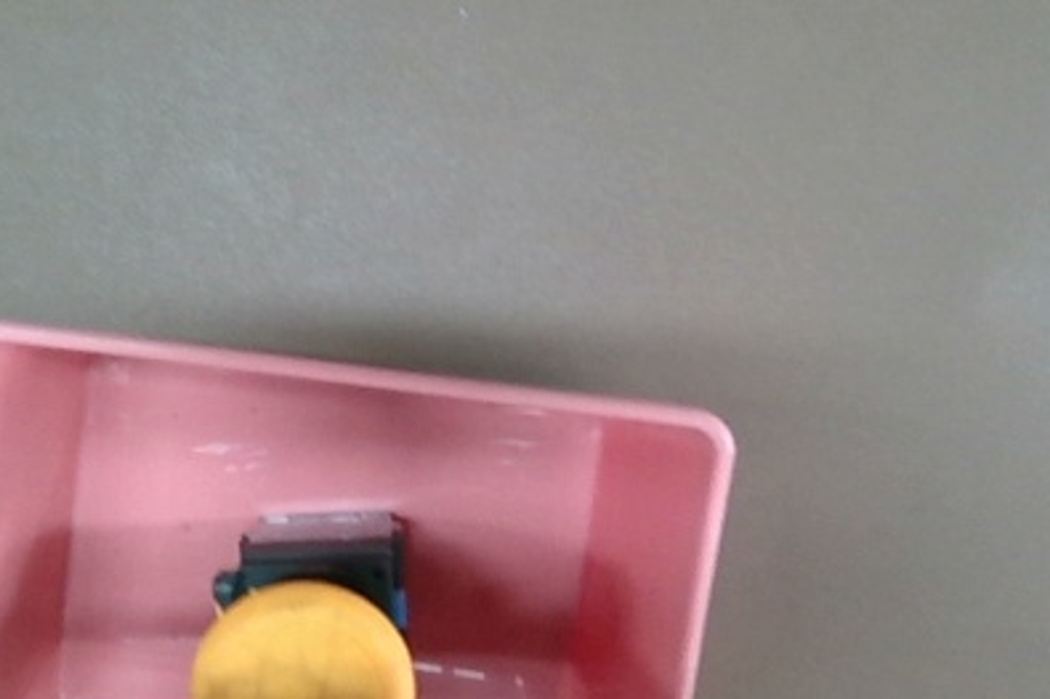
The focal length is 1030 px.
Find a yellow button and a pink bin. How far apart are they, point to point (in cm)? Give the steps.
Yellow button: at (304, 673), depth ≈ 17.8 cm
Pink bin: at (97, 469), depth ≈ 25.0 cm
Gap in the image plane ≈ 6.8 cm
Depth gap = 25.0 − 17.8 = 7.2 cm
Straight-line distance = √(gap in the image plane² + depth gap²) = √(6.8² + 7.2²) = 9.9 cm
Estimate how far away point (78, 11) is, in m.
0.239
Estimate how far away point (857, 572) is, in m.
0.271
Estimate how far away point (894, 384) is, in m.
0.267
